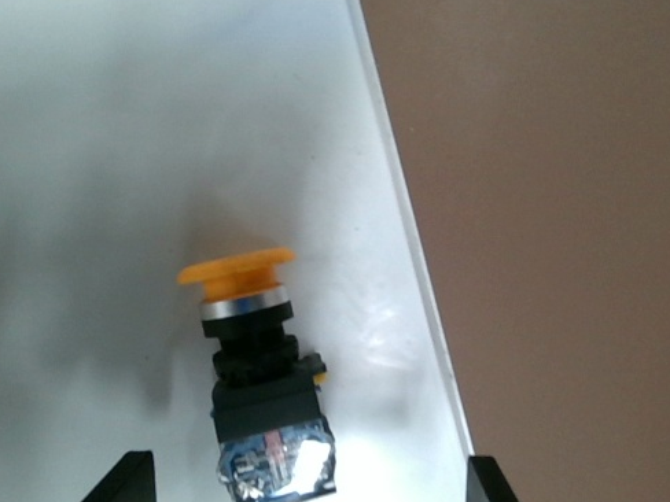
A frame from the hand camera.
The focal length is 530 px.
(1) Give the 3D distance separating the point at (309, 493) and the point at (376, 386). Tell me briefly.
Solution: distance from the point at (309, 493) to the point at (376, 386) is roughly 5 centimeters
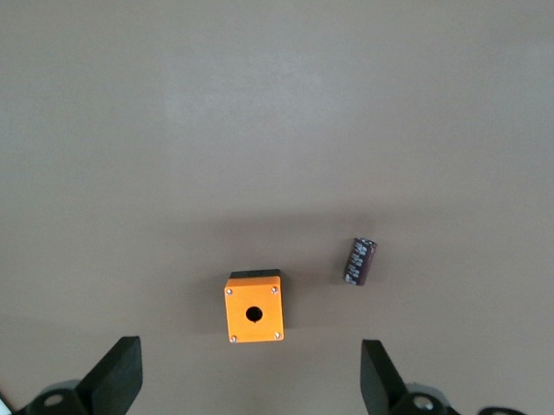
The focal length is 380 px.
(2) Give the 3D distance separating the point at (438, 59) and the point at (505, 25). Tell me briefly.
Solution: distance from the point at (438, 59) to the point at (505, 25) is roughly 9 centimeters
